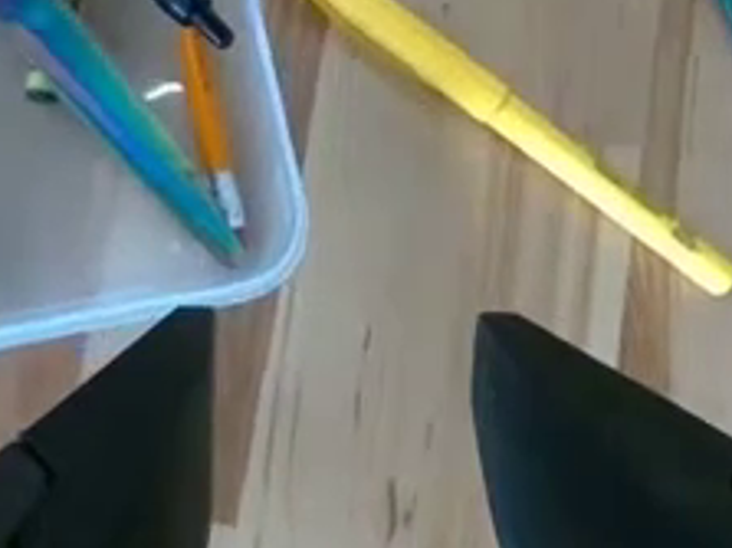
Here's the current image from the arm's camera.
viewer distance to the yellow highlighter at (526, 123) ... 271mm
point (221, 54) z distance from camera ... 263mm
point (388, 228) camera range ... 272mm
estimated depth of point (64, 280) ... 256mm
depth to point (274, 228) ... 258mm
point (349, 136) camera range ... 273mm
the yellow highlighter at (526, 123) to point (274, 228) straight line ... 69mm
